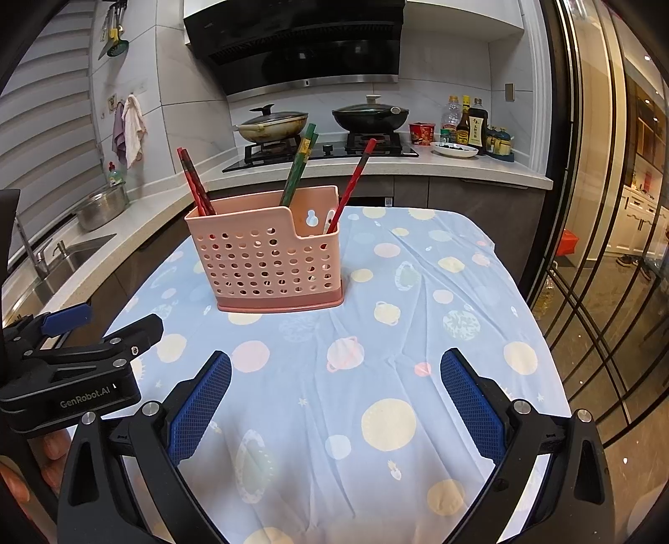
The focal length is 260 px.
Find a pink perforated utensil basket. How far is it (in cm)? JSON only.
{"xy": [268, 257], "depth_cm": 29.4}
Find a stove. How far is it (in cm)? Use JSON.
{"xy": [279, 152], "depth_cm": 99.1}
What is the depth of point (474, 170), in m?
0.72
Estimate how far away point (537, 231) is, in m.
0.82
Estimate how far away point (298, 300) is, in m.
0.34
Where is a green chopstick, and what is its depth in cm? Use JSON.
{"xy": [305, 146], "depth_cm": 26.9}
